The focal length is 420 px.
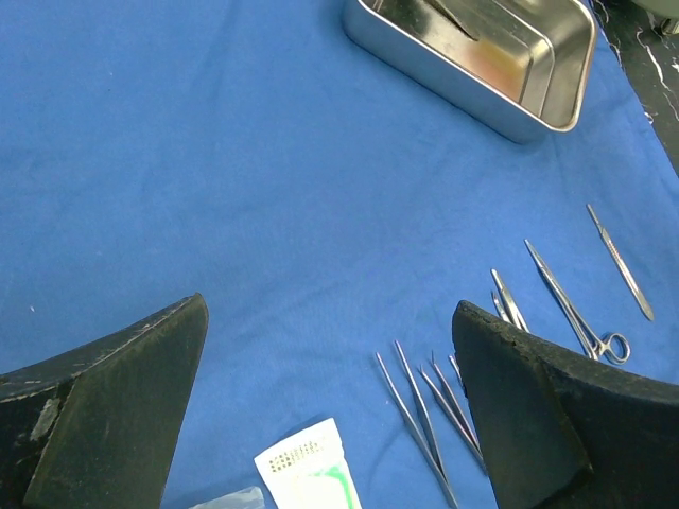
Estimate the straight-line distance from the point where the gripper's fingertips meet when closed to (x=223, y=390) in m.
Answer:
0.162

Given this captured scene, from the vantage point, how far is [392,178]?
35.2 cm

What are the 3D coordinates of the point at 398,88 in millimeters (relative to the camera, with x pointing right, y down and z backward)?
(60, -151, -371)

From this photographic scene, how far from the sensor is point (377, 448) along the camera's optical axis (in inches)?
12.04

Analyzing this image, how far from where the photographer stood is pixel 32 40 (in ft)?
0.908

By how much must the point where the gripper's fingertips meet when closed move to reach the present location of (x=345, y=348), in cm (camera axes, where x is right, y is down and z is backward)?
(1.2, 4.9, -16.2)

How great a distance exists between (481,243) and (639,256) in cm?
20.3

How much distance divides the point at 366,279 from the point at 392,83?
180mm

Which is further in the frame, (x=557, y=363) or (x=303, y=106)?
(x=303, y=106)

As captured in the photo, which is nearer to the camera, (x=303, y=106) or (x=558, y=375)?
(x=558, y=375)

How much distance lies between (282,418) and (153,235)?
15.3 centimetres

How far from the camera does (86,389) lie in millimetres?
79

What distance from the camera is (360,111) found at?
35.3cm

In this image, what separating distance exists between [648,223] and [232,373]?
46.0cm

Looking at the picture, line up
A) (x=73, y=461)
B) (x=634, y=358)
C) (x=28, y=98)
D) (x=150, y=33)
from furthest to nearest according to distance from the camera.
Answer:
(x=634, y=358), (x=150, y=33), (x=28, y=98), (x=73, y=461)

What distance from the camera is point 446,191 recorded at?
36.8 centimetres

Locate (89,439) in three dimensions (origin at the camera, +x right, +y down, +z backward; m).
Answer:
(-0.047, 0.035, -0.080)

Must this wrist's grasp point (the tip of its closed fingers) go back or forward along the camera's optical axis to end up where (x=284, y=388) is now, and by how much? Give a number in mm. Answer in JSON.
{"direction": "forward", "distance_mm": 142}

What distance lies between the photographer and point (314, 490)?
0.926 feet

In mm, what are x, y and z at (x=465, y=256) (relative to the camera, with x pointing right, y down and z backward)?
(116, -1, -363)

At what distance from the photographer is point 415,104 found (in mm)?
374

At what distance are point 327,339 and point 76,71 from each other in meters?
0.257

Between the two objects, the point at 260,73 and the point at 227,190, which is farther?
the point at 260,73

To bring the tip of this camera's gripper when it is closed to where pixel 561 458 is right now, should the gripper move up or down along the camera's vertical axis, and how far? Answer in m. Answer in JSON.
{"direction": "down", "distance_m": 0.019}

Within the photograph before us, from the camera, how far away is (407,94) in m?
0.373

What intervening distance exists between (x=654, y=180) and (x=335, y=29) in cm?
39.0

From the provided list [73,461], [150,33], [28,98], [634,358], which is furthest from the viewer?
[634,358]
